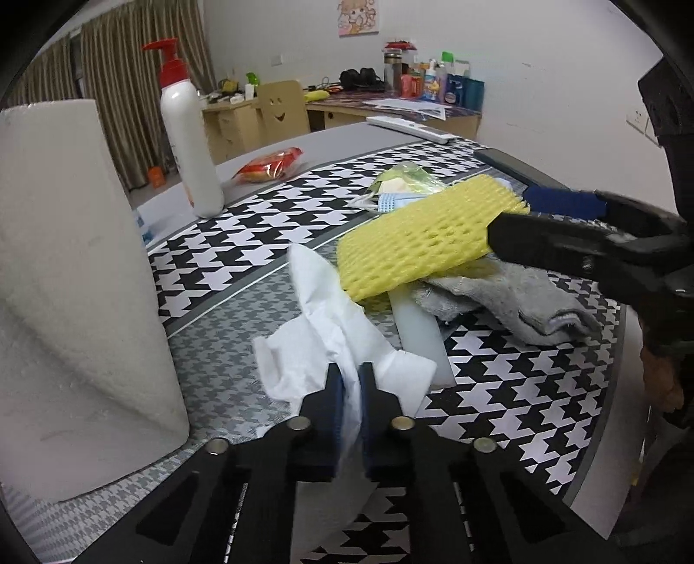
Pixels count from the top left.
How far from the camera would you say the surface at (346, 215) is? 224 mm
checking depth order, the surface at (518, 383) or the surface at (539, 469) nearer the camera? the surface at (539, 469)
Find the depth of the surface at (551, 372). 123 mm
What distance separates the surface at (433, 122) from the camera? 599 mm
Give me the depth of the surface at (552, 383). 118 mm
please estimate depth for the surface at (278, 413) 118 mm
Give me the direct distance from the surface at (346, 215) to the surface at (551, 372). 198 mm
